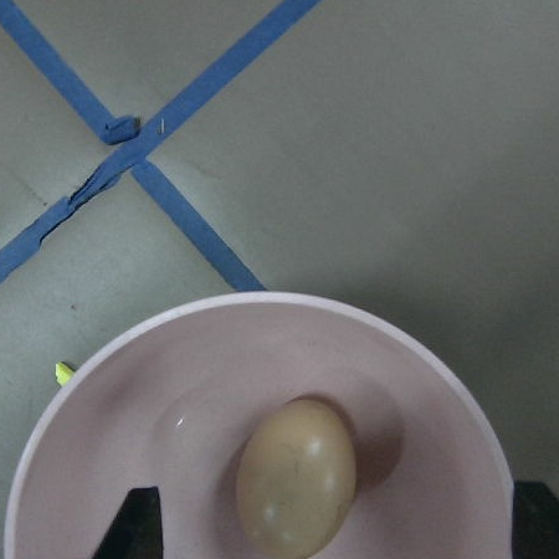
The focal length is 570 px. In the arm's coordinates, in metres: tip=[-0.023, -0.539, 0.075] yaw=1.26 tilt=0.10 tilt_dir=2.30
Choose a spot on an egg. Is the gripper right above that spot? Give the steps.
Egg: at (297, 472)
Spot straight below the gripper: (318, 458)
Error right in the image ≈ -0.008 m
Error up in the image ≈ -0.005 m
Image right, in the arm's axes = (cos(yaw), sin(yaw)) = (cos(1.26), sin(1.26)) = (0.306, 0.952)
Image up, in the arm's axes = (-sin(yaw), cos(yaw)) = (-0.952, 0.306)
Move = error right * image right + error up * image up = -0.008 * (0.306, 0.952) + (-0.005) * (-0.952, 0.306) = (0.002, -0.009) m
Target = tip + move = (-0.023, -0.539) + (0.002, -0.009) = (-0.021, -0.548) m
Length of the move = sqrt(0.002^2 + (-0.009)^2) = 0.009 m
Lined up (within 0.02 m)? 0.009 < 0.02, so yes
